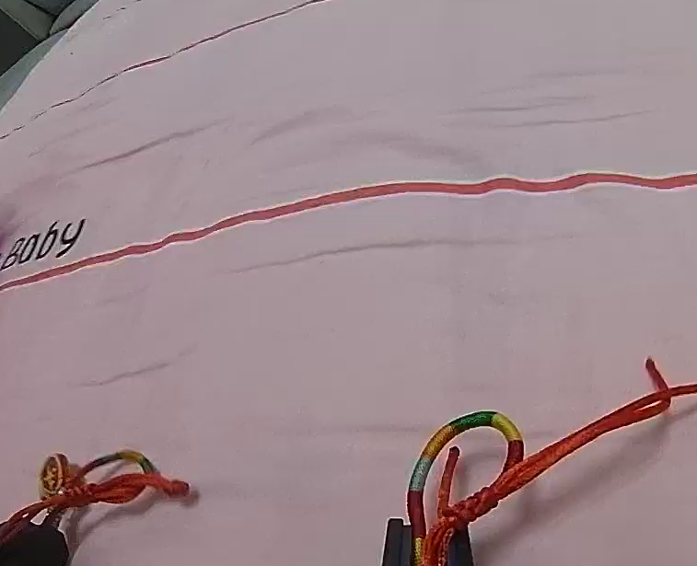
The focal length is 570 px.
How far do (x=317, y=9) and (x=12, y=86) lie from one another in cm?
84.1

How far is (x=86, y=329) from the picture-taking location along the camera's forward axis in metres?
0.234

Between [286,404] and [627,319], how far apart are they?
0.102 m

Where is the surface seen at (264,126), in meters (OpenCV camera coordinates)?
(-0.044, -0.081, 0.281)

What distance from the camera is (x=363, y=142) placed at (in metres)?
0.239

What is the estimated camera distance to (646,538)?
0.344 feet

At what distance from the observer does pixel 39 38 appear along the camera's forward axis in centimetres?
123.0

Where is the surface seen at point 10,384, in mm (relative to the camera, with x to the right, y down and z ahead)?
(-167, 39, 239)

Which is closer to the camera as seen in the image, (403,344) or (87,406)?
(403,344)

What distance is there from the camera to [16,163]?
1.462ft

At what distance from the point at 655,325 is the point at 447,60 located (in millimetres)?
179

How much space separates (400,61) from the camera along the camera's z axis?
27.8cm

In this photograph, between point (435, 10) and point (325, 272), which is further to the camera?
point (435, 10)

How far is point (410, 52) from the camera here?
28.1 centimetres

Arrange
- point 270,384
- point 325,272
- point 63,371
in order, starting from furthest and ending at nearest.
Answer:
point 63,371
point 325,272
point 270,384

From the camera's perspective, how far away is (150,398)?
0.191m

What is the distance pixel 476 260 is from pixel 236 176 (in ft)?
0.434

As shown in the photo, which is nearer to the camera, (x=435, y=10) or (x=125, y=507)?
(x=125, y=507)

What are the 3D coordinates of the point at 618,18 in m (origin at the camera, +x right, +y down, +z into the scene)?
(0.130, -0.145, 0.247)

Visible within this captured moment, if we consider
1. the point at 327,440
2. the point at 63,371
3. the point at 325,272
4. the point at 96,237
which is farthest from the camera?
the point at 96,237

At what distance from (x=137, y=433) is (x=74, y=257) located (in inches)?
5.43

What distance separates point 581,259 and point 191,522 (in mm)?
142

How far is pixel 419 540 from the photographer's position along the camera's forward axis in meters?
0.107
